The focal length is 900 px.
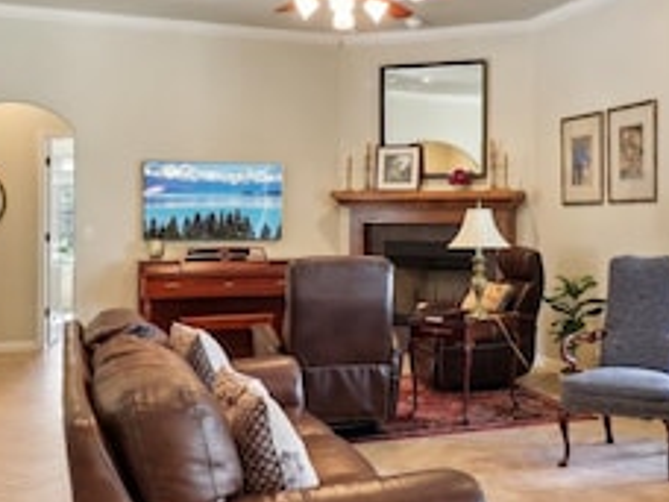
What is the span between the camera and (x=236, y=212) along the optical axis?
810 centimetres

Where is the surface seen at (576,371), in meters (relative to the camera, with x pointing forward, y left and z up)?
(4.71, -1.31, -0.65)

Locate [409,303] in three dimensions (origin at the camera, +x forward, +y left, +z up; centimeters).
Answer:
(778, -68, -45)

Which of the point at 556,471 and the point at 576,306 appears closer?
the point at 556,471

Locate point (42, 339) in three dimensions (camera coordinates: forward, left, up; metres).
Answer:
(9.20, 2.72, -0.83)

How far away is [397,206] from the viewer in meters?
7.91

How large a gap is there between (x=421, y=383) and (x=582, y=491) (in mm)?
2643

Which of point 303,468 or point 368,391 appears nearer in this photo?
point 303,468

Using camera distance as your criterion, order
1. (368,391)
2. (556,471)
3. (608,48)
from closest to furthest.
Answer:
(556,471)
(368,391)
(608,48)

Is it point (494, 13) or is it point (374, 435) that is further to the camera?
point (494, 13)

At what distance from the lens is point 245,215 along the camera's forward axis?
26.6 feet

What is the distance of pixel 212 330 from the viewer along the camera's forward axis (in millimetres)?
7480

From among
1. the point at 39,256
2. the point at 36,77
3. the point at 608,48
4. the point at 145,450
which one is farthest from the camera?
the point at 39,256

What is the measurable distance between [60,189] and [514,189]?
16.6 ft

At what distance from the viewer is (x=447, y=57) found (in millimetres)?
7852

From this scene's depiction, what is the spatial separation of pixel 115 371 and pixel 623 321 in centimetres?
331

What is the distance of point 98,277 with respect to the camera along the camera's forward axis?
25.9 feet

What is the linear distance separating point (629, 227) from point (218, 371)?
410 cm

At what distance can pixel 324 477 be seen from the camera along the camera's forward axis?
2.88 meters

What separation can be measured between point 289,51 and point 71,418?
6.39 metres

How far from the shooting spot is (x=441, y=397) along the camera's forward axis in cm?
617

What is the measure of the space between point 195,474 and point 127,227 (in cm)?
613

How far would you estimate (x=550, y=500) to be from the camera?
3913 mm
